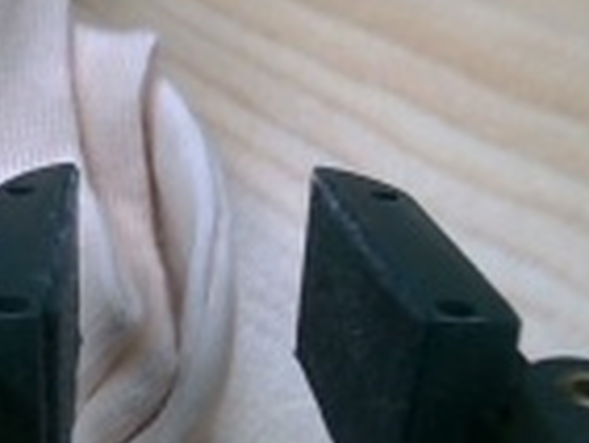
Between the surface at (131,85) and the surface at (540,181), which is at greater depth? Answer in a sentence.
The surface at (540,181) is more distant.
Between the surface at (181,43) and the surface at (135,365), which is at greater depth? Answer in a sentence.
The surface at (181,43) is more distant.
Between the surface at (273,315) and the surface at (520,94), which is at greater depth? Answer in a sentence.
The surface at (520,94) is more distant.
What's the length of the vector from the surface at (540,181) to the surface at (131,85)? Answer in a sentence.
I'd say 7.4cm.
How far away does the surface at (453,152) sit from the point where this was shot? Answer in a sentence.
Its depth is about 16.4cm.
